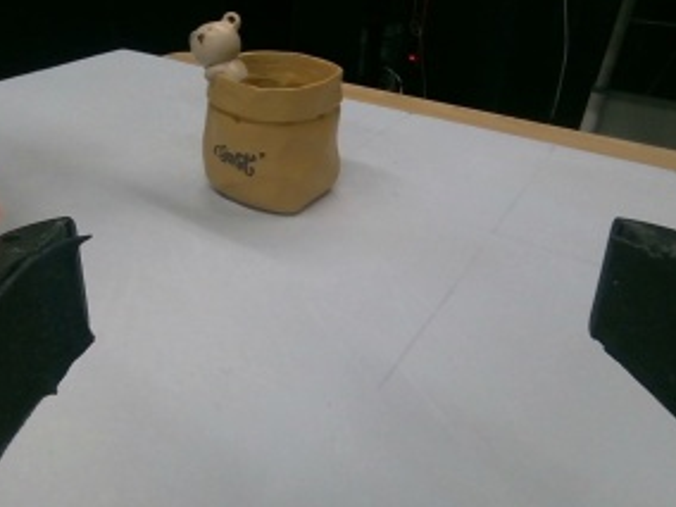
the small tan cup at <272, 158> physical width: 7.6 centimetres
